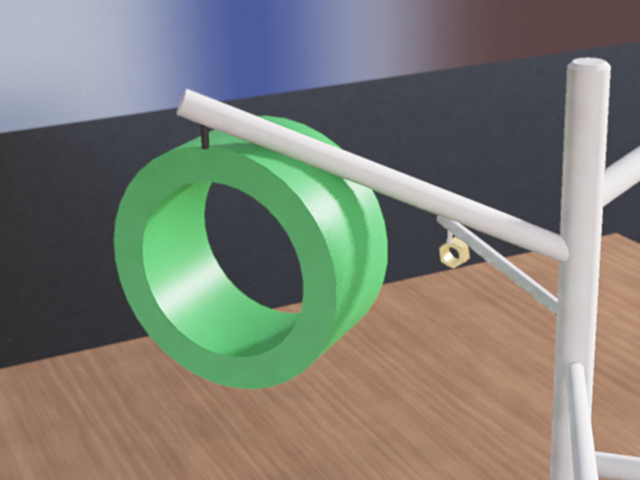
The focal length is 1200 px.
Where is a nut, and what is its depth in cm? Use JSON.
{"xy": [460, 247], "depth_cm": 60.2}
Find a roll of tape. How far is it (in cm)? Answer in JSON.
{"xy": [199, 292], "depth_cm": 52.8}
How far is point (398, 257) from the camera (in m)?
3.405
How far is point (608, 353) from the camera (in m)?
1.054
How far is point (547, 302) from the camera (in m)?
0.530
